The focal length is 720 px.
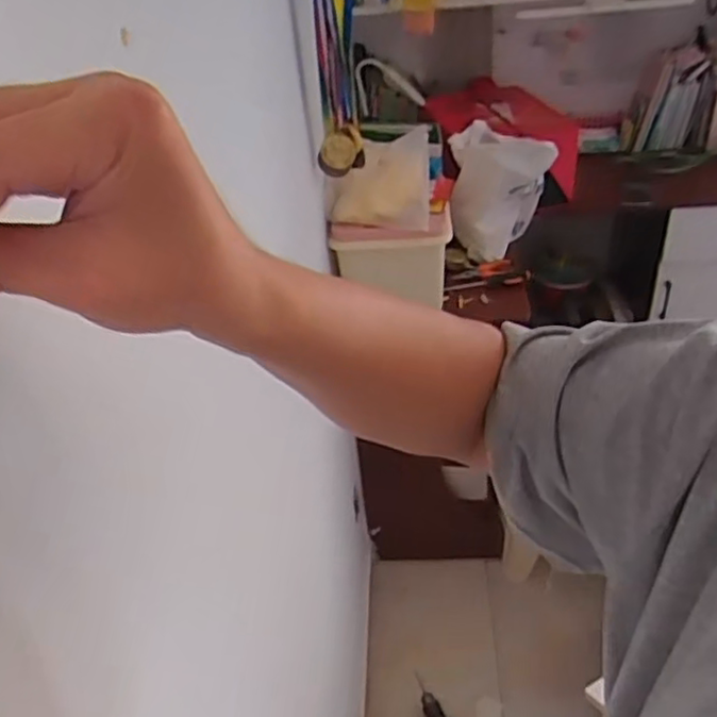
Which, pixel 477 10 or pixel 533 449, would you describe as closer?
pixel 533 449

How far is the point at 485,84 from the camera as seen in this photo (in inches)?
73.53

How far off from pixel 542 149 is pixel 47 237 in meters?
1.351

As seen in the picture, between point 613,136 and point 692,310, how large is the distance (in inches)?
19.96

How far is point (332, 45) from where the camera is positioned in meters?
1.151

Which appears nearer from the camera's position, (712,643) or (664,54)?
(712,643)

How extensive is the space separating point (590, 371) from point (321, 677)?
3.689ft

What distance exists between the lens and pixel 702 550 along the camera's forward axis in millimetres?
336

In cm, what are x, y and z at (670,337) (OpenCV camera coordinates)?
(16.8, -1.1, 38.5)

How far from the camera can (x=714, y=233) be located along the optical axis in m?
1.751

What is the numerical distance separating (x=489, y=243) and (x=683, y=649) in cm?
140.5

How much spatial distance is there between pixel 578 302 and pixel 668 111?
536 millimetres

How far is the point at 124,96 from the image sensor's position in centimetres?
22.9

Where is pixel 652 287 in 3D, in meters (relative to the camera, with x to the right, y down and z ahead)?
(0.776, -0.187, 1.889)

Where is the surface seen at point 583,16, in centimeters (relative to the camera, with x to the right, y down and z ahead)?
(52.3, -79.5, 166.4)

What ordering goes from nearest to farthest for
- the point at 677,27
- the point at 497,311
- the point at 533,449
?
the point at 533,449, the point at 497,311, the point at 677,27

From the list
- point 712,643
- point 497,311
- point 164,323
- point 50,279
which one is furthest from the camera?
point 497,311

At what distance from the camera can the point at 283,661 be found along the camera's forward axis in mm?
1306

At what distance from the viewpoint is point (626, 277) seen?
6.145 feet

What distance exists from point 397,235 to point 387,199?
0.077 meters

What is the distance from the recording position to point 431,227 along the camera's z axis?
1.363 m

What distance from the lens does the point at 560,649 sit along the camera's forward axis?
1719mm
